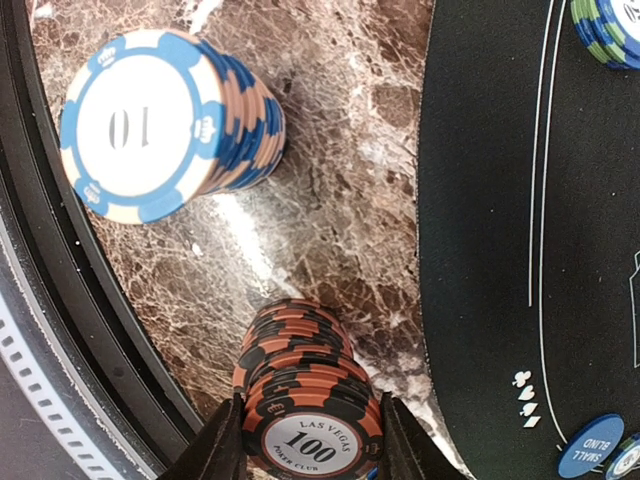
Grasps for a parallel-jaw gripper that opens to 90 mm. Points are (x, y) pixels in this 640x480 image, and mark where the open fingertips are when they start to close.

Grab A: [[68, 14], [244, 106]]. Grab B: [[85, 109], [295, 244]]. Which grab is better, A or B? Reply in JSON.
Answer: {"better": "B", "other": "finger_hits_object"}

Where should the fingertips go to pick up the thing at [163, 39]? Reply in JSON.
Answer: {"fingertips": [[178, 245], [227, 24]]}

